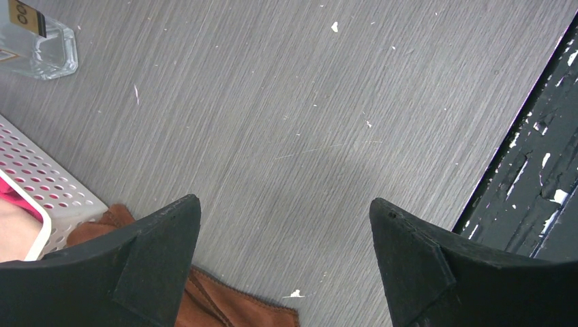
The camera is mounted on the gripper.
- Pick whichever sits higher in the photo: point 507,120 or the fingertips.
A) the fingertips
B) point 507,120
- B
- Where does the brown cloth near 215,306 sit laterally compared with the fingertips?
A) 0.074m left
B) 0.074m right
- A
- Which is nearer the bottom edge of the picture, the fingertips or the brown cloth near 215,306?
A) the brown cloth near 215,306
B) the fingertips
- A
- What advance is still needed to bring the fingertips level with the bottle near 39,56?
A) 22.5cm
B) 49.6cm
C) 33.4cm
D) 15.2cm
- A
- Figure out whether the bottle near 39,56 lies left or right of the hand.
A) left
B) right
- A
